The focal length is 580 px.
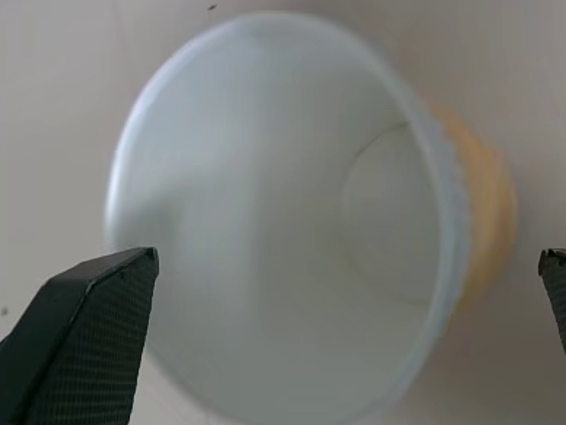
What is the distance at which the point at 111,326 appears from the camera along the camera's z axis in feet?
0.262

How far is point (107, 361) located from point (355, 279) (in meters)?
0.092

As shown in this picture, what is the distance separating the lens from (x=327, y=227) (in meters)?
0.158

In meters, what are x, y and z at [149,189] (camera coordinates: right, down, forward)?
(-0.028, -0.005, 0.123)

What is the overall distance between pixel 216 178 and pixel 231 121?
0.046ft

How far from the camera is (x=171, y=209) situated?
12.7 cm

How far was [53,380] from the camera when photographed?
0.063 metres

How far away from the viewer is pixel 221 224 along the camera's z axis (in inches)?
5.34

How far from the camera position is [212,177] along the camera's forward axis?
13.2 centimetres

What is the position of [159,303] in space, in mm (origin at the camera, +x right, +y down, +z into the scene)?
(-26, 20, 124)

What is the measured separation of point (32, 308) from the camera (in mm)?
71

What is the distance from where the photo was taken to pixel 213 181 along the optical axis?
0.133 m

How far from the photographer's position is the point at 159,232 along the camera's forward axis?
126mm

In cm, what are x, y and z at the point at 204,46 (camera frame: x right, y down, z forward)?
(-1.5, -3.2, 11.2)
